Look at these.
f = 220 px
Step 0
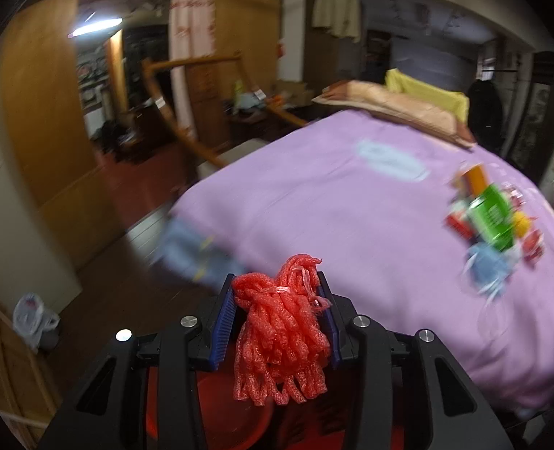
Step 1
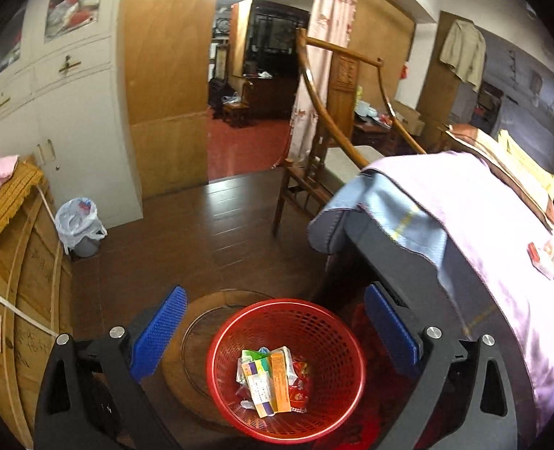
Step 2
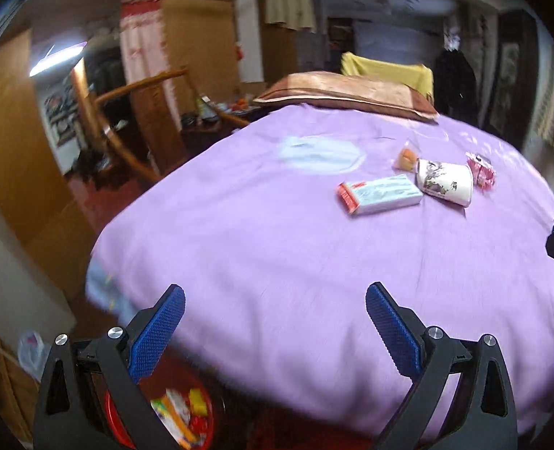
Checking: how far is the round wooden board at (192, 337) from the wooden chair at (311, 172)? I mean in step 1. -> About 67.3 cm.
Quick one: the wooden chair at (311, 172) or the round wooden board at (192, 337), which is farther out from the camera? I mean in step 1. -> The wooden chair.
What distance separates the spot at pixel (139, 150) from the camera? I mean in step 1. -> About 119.0 cm.
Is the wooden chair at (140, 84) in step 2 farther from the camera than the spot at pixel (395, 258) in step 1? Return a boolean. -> True
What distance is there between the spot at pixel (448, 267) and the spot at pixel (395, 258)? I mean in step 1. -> About 7.6 cm.
